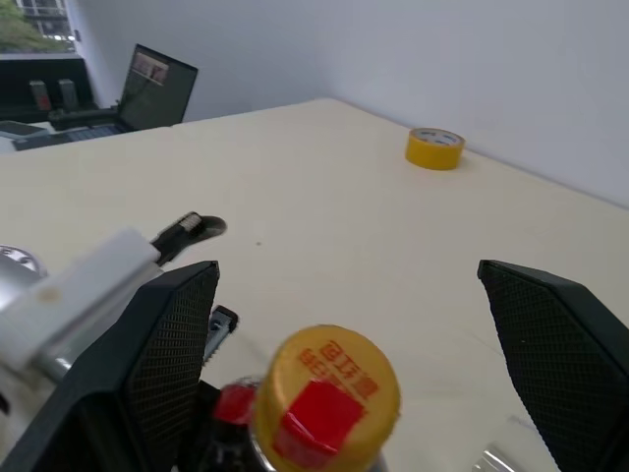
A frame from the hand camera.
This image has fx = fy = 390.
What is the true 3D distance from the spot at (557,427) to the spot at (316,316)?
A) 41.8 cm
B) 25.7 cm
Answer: B)
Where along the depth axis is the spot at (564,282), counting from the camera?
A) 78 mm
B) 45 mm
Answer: A)
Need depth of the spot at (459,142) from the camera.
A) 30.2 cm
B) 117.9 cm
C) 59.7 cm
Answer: C)
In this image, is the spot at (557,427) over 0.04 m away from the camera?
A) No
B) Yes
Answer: B)
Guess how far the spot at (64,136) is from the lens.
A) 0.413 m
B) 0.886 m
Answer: B)
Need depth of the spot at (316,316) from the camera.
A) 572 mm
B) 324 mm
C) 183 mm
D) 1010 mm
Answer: B)
